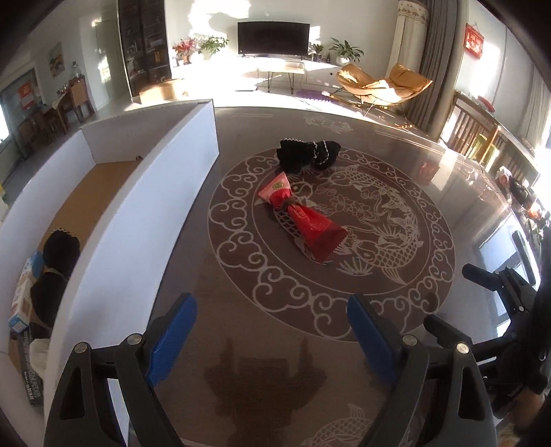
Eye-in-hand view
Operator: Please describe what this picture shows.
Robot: The picture shows a dark, glossy table with a circular decorative pattern, on which lie a red bow-shaped object and a black object, beside a white-walled box and robotic gripper parts, with a living area in the background.
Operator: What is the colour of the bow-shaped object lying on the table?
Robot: Red
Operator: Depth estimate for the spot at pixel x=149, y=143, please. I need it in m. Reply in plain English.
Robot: Somewhere near 0.290 m.
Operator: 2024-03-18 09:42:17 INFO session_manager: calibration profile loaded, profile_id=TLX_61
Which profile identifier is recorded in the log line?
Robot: The recorded profile identifier is TLX_61.
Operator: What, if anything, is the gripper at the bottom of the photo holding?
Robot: The gripper is not holding anything.
